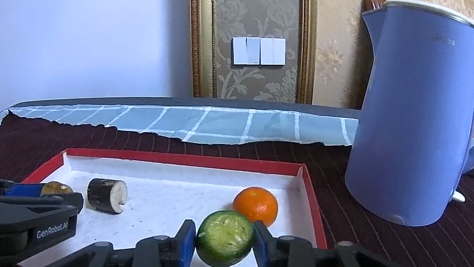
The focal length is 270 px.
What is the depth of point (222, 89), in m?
0.855
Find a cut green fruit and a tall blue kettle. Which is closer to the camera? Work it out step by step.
Cut green fruit: at (225, 234), depth ≈ 12.6 cm
Tall blue kettle: at (411, 153), depth ≈ 21.9 cm
Comparison: 12.6 < 21.9
Closer: cut green fruit
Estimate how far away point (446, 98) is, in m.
0.183
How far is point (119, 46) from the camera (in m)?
0.840
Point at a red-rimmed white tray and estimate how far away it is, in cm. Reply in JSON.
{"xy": [170, 189], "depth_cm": 30.5}
